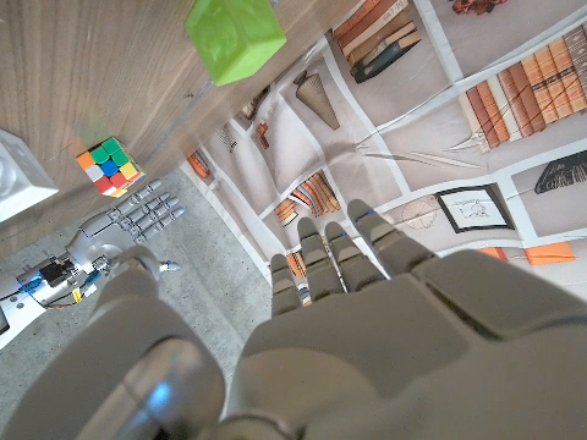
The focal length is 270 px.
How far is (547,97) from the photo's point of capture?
1.363 ft

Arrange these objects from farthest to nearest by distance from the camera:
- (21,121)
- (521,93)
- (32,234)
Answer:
(32,234), (521,93), (21,121)

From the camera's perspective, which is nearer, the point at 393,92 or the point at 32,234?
the point at 393,92

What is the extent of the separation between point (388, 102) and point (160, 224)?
503mm

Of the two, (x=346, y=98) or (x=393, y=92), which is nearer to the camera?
(x=393, y=92)

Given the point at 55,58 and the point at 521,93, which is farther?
the point at 521,93

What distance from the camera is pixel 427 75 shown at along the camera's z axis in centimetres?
48.0

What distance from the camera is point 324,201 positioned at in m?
0.73

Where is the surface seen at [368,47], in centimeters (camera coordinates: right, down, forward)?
(13.7, -29.0, 50.8)

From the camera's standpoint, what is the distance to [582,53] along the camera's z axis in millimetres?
378

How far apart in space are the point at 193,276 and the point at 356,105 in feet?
2.56

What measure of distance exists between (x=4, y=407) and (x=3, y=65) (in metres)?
0.93

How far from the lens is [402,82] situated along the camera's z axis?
50.3 centimetres

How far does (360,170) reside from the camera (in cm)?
64.2

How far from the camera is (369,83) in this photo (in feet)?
1.74

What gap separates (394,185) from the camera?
0.62 m

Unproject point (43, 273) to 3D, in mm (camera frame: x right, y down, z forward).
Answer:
(-374, 73, 397)

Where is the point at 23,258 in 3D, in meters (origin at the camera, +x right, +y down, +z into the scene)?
(-0.748, 0.099, 0.736)

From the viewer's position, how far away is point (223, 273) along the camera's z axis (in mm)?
1092

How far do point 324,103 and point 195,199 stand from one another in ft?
2.19

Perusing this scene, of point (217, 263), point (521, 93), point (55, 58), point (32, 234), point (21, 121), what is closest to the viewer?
point (55, 58)

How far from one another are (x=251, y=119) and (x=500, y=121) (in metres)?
0.55

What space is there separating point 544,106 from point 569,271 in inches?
11.13
